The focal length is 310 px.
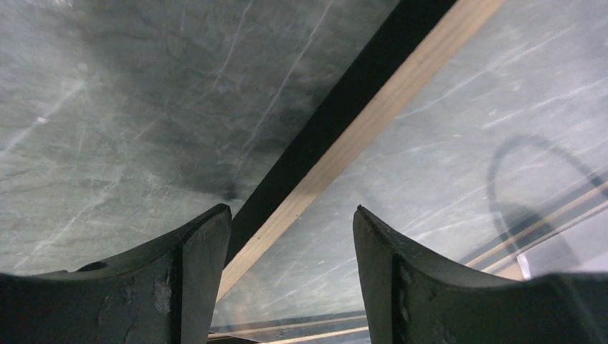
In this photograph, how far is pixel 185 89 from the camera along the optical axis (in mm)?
104

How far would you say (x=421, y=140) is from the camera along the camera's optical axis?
165 mm

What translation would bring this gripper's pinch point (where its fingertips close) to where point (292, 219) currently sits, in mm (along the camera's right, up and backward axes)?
(1, -5, -3)

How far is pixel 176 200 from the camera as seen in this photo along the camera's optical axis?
0.145 m

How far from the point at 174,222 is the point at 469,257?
358 millimetres

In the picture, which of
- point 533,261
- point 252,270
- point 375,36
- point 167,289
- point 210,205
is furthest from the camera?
point 533,261

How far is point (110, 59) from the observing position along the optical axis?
0.090m

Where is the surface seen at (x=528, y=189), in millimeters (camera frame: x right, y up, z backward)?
(194, -13, -265)

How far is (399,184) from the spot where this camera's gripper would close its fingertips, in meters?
0.080

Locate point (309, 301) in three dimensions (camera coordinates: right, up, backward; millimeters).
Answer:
(7, -135, -327)

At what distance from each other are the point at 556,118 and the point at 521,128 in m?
0.024

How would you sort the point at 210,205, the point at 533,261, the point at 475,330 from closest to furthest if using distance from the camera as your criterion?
the point at 475,330 → the point at 210,205 → the point at 533,261

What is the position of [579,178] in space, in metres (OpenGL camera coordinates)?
(0.255, -0.004, -0.282)

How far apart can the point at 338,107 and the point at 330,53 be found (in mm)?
24

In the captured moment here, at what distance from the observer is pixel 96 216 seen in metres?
0.138

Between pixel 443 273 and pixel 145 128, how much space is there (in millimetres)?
105

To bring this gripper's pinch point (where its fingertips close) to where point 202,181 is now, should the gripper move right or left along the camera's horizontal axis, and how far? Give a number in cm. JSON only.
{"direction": "left", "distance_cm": 4.0}

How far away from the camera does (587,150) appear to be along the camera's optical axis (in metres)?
0.238

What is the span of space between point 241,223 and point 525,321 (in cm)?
14.3

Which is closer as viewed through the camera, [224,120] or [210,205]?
[224,120]

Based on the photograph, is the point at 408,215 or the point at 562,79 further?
the point at 408,215

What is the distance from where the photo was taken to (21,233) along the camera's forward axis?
0.133m

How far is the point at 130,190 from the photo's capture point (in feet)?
0.433

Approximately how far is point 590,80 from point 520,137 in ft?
0.142

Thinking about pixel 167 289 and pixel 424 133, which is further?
pixel 424 133

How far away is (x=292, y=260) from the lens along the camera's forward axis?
0.766 feet

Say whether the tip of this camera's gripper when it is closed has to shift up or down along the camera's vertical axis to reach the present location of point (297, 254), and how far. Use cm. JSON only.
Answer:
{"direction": "down", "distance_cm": 4.1}
